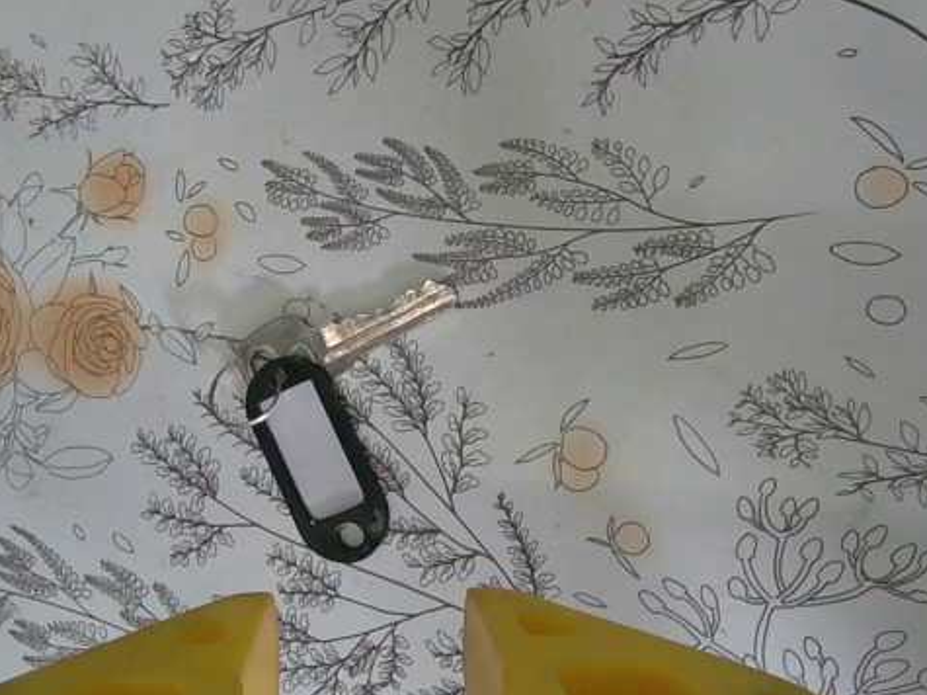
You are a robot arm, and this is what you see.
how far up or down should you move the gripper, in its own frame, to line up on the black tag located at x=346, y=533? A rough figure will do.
4 centimetres down

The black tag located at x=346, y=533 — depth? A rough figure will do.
About 17 centimetres

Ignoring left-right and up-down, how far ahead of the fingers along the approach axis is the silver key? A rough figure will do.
About 8 centimetres

